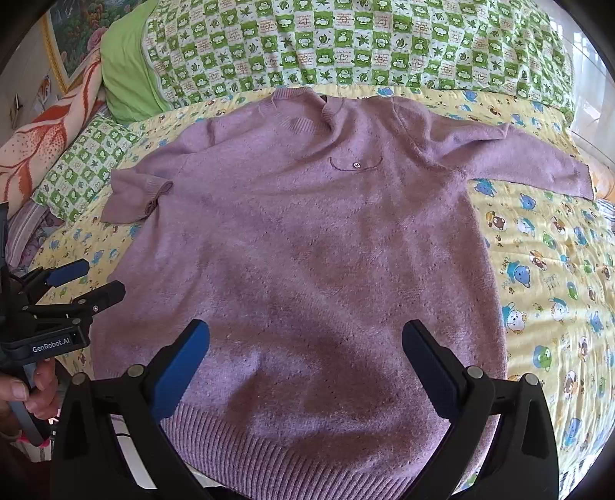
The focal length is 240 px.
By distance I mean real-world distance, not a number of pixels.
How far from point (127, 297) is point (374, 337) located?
307mm

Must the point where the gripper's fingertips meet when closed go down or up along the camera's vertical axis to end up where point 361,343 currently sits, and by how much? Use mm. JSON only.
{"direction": "down", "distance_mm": 41}

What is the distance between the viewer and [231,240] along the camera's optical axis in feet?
0.904

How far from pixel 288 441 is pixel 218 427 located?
0.214ft

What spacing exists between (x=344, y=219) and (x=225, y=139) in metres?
0.297

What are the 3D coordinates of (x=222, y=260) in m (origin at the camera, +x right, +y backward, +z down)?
(-0.095, -0.258, 0.007)

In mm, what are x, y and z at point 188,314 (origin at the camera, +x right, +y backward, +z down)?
(-130, -233, 65)

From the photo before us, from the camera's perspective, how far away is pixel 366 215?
27.9cm

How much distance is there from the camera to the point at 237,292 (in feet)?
0.775

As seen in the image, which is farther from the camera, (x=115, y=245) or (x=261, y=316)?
(x=115, y=245)

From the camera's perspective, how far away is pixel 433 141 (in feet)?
1.007

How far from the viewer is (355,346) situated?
193 millimetres

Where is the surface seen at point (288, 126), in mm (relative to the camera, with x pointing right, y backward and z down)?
(-32, -390, -235)

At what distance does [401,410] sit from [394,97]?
47.6 centimetres

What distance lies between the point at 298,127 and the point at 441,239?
31.0cm

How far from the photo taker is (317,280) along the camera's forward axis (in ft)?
0.795

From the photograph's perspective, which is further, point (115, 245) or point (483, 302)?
point (115, 245)

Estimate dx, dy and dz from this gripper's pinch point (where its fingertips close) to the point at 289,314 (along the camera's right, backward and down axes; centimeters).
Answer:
(-1.6, -8.3, 1.8)

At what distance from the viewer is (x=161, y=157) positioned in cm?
39.2

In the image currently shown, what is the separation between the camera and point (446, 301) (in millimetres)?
200

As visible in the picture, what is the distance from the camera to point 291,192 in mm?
319

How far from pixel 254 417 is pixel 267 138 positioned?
41.6 cm

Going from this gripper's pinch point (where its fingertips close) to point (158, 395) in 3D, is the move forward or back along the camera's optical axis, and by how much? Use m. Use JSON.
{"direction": "back", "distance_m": 0.072}

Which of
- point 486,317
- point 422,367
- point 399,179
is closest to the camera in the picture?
point 422,367

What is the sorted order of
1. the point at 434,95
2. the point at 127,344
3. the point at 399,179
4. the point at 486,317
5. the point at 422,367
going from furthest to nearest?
1. the point at 434,95
2. the point at 399,179
3. the point at 127,344
4. the point at 486,317
5. the point at 422,367

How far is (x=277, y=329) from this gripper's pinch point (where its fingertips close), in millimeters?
92

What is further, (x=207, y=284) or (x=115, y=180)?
(x=115, y=180)
